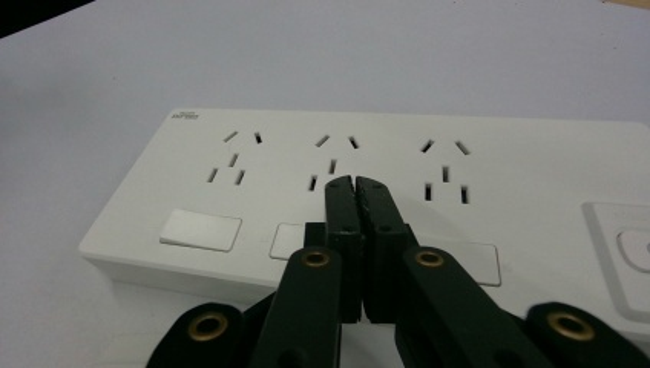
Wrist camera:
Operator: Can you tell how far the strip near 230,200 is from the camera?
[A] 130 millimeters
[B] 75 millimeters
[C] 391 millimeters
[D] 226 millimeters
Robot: [A]
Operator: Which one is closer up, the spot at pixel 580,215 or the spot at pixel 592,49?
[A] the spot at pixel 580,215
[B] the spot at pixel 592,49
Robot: [A]
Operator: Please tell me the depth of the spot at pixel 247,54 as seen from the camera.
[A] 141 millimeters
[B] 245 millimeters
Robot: [B]
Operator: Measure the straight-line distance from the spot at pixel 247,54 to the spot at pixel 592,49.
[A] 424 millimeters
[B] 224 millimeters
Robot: [B]
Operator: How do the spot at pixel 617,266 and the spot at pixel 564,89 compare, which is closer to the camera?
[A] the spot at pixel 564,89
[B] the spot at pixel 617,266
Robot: [B]
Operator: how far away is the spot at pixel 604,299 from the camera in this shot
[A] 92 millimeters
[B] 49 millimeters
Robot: [A]
